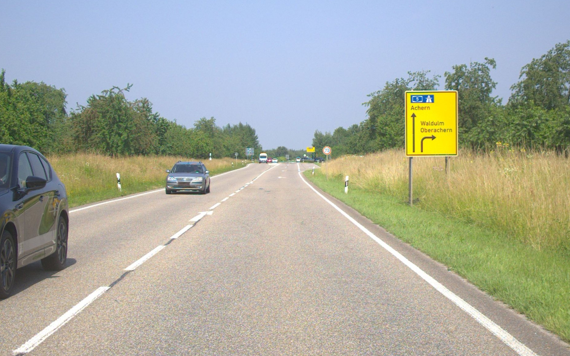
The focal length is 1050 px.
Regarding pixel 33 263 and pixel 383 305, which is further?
pixel 33 263

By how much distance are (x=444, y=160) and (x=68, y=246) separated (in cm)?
2481

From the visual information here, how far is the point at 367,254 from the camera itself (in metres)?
17.1

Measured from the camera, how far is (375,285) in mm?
12878

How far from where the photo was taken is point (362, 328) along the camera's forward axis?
9.60 m

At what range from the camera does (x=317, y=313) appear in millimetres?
10539

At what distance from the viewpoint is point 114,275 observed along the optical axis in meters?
13.5

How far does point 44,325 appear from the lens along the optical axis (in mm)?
9527

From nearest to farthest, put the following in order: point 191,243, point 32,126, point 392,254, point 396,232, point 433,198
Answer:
1. point 392,254
2. point 191,243
3. point 396,232
4. point 433,198
5. point 32,126

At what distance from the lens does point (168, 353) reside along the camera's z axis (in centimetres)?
839

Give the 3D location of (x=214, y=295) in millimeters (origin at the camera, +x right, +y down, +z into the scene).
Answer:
(-795, 1317, 11799)

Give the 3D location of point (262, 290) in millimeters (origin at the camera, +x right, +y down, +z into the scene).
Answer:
(-267, 1304, 12270)

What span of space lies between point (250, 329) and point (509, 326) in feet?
8.04

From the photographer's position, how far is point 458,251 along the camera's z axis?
642 inches

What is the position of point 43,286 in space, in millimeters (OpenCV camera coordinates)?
(-2870, 1283, 12476)

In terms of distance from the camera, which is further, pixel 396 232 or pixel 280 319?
pixel 396 232

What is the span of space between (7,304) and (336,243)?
9240 mm

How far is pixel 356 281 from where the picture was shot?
13.4 metres

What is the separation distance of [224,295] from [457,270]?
4.08 meters

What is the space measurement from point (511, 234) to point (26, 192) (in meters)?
10.9

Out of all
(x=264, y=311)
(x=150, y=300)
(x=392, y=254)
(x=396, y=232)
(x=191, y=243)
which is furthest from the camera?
(x=396, y=232)

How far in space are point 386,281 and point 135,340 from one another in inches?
206

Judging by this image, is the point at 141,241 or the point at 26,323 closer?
the point at 26,323
